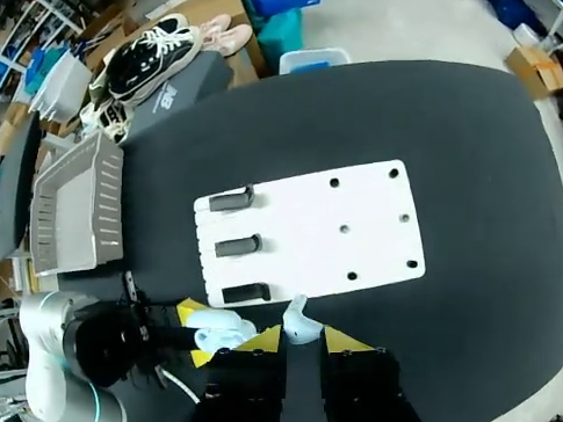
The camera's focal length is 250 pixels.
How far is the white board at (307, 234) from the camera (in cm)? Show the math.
Real size ≈ 15.6 cm
Edges: (297, 177), (319, 295)
Apparent size = √((319 - 297)² + (295 - 177)²) = 120 px
Distance from the camera = focal length × real size / apparent size = 250 × 15.6 / 120 = 32.5 cm
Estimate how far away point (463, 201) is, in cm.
29.6
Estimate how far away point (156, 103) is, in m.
0.500
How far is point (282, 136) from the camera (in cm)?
32.8
